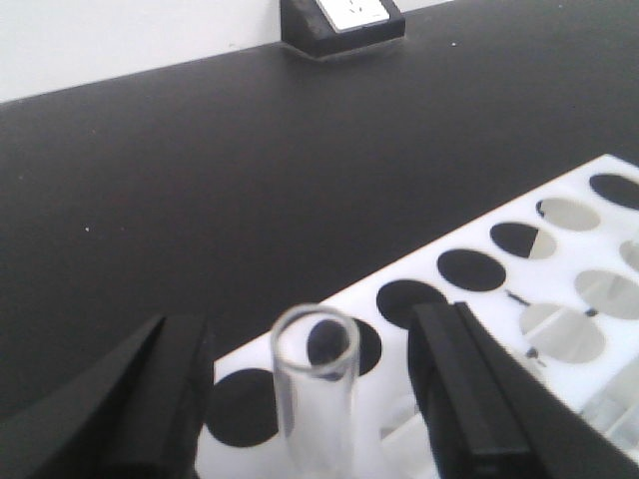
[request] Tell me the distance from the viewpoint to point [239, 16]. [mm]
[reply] Around 628 millimeters.
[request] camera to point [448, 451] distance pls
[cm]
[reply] Roughly 8.1 centimeters from the viewpoint.
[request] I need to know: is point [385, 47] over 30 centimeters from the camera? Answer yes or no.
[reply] yes
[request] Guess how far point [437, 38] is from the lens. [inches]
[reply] It's roughly 26.2 inches from the lens.
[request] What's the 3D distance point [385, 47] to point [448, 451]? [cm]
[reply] Straight line: 62.3 centimeters.
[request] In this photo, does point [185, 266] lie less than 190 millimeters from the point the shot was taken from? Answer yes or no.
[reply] no
